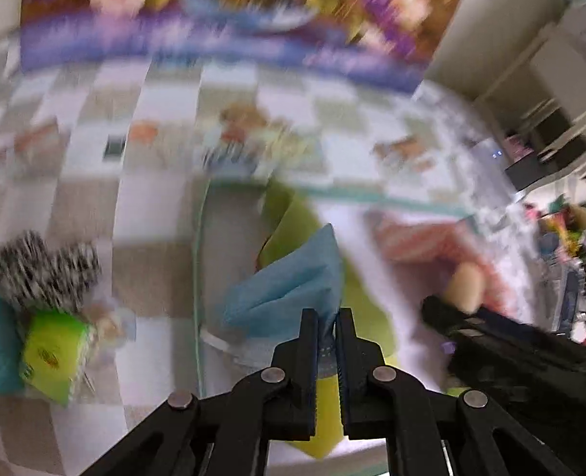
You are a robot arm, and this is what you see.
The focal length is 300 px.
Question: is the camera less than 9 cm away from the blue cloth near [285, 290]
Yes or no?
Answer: no

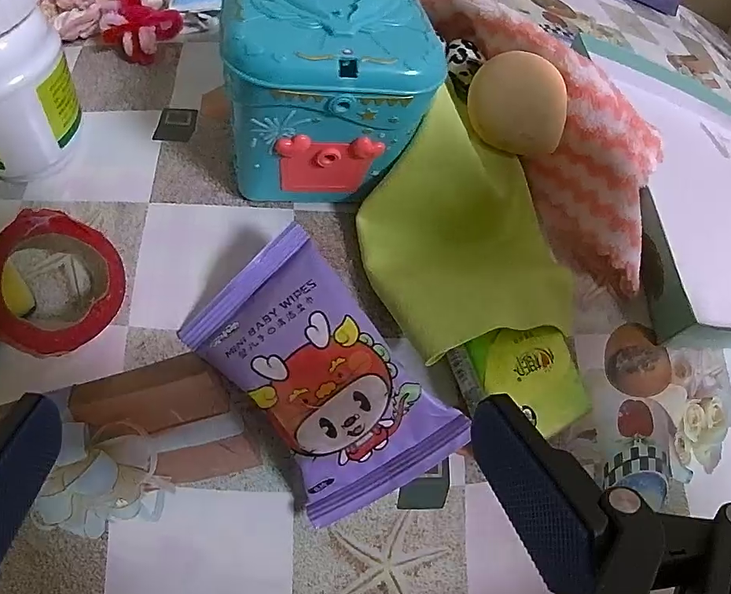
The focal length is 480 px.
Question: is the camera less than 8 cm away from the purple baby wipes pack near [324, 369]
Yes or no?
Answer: no

